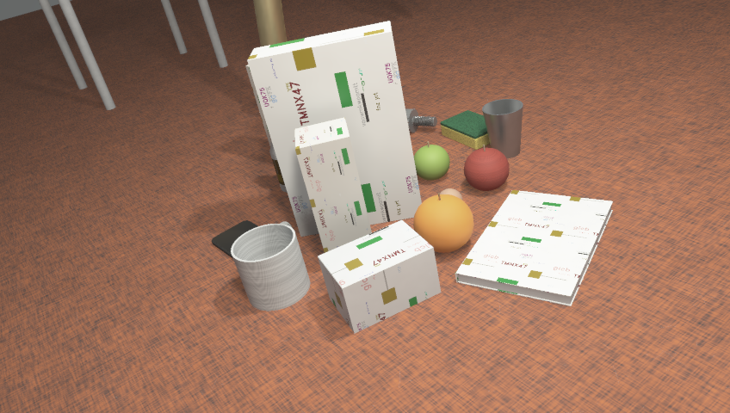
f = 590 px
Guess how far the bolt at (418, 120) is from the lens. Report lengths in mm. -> 1172 mm
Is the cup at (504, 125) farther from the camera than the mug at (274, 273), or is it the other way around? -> the cup
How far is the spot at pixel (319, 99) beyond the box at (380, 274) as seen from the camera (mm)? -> 120 mm
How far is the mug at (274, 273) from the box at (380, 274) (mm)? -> 149 mm
